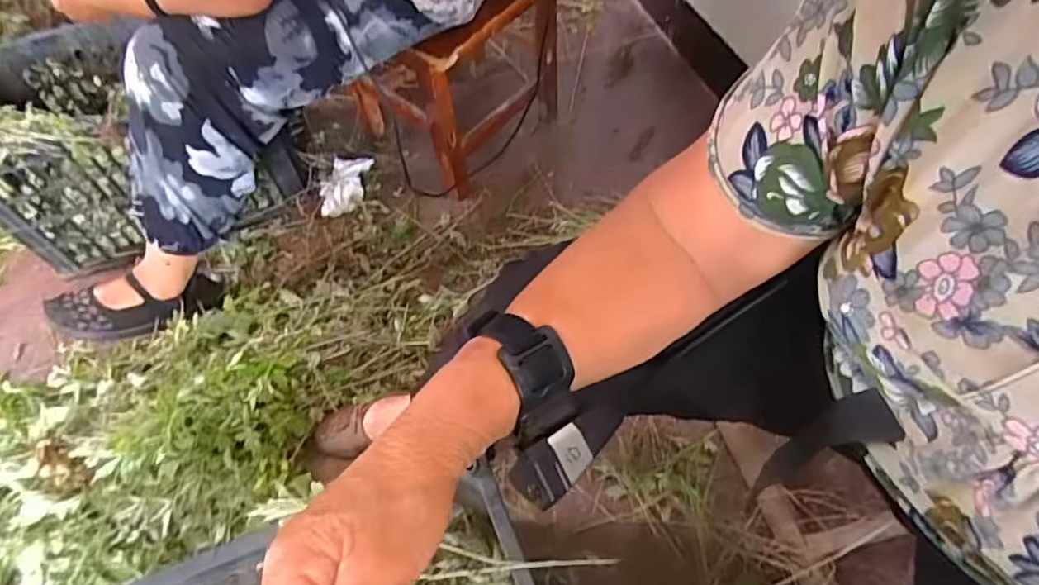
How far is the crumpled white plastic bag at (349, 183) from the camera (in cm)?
110.2
